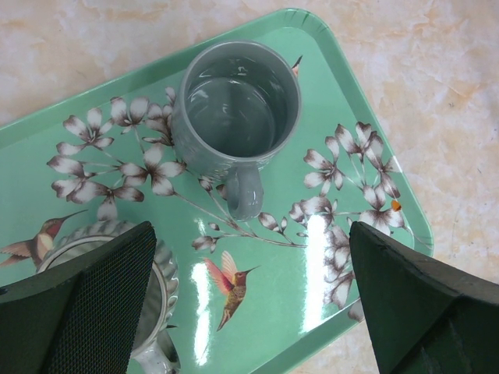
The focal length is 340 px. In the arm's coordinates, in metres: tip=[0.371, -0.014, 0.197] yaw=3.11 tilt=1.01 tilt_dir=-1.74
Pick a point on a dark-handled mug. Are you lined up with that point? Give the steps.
Dark-handled mug: at (238, 103)
Spot straight below the gripper: (214, 230)
Offset right in the picture ≈ 0.020 m
Offset up in the picture ≈ 0.123 m
Picture right, in the arm's axes = (cos(yaw), sin(yaw)) = (cos(3.11), sin(3.11)) = (-1.000, 0.032)
Picture up, in the arm's axes = (-sin(yaw), cos(yaw)) = (-0.032, -1.000)
Move = offset right × picture right + offset up × picture up = 0.020 × (-1.000, 0.032) + 0.123 × (-0.032, -1.000) = (-0.024, -0.122) m
Target = tip + move = (0.371, -0.014) + (-0.024, -0.122) = (0.347, -0.136) m
Distance to move = √((-0.024)² + (-0.122)²) = 0.124 m
Lined up (within 0.02 m)? 0.124 ≥ 0.02, so no
